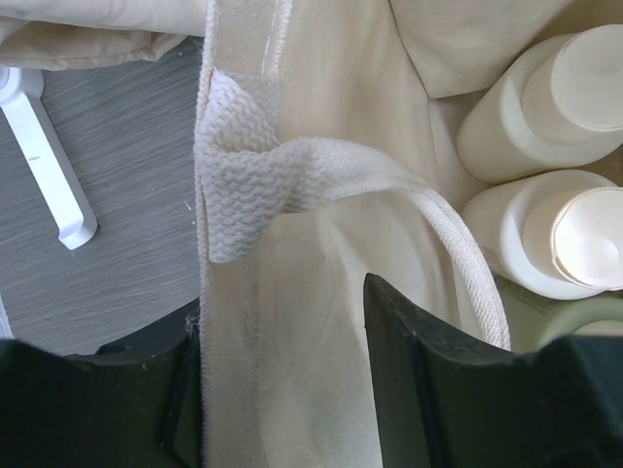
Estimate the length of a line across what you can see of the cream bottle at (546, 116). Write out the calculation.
True size ≈ 6.3 cm
Edge pixels: (531, 47), (557, 167)
Size in pixels = sqrt((557 - 531)^2 + (167 - 47)^2) = 123 px
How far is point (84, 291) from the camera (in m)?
0.39
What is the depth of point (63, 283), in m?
0.40
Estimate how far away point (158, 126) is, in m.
0.37
